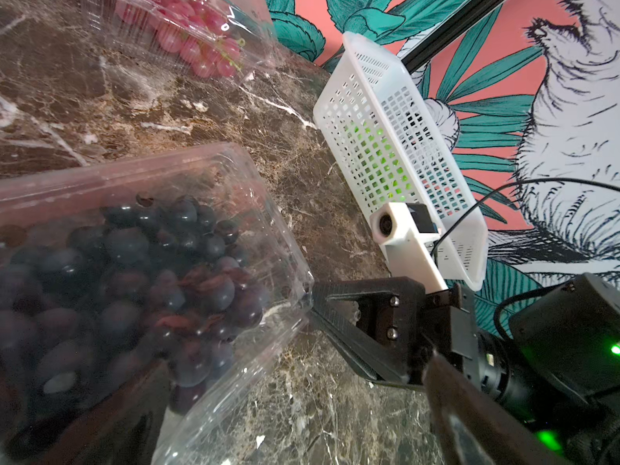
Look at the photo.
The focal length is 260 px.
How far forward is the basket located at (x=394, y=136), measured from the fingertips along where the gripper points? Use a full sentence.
The remaining forward travel before the fingers are even with the basket located at (x=394, y=136) is 10.1 inches.
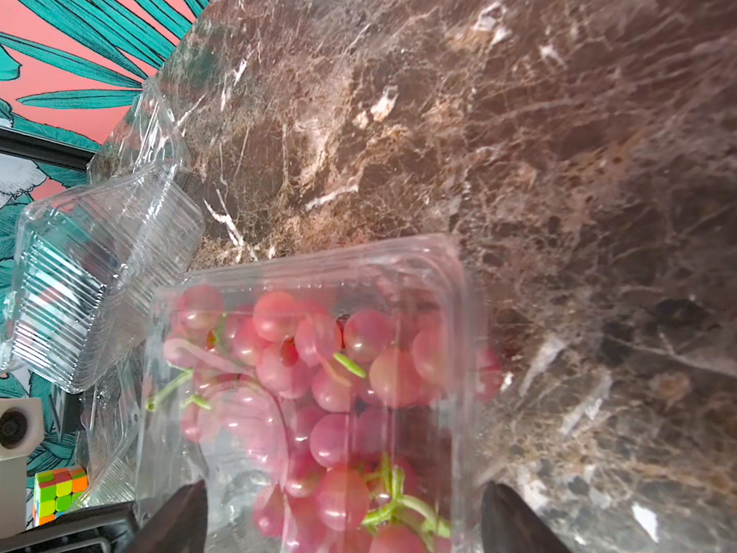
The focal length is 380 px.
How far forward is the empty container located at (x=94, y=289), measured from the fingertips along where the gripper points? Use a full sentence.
The remaining forward travel before the fingers are even with the empty container located at (x=94, y=289) is 6.0 inches.
